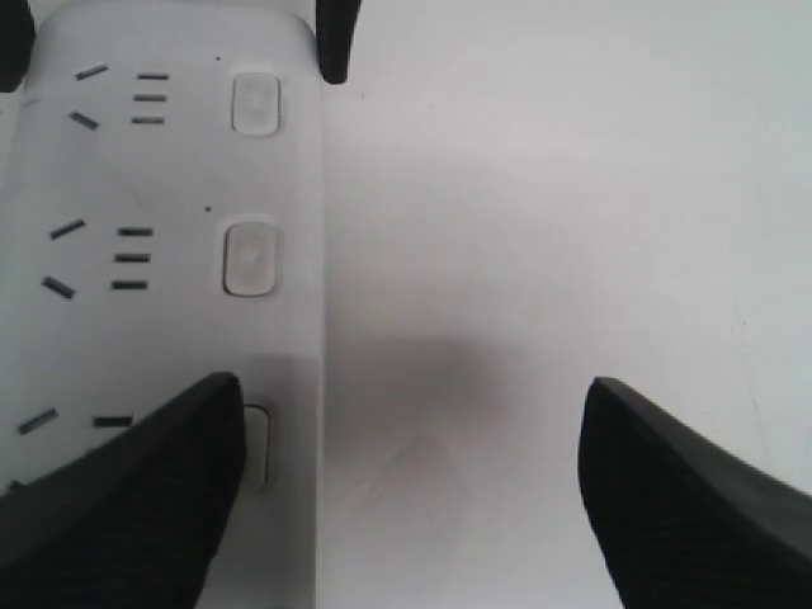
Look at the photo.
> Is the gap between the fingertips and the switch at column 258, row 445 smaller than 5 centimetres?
Yes
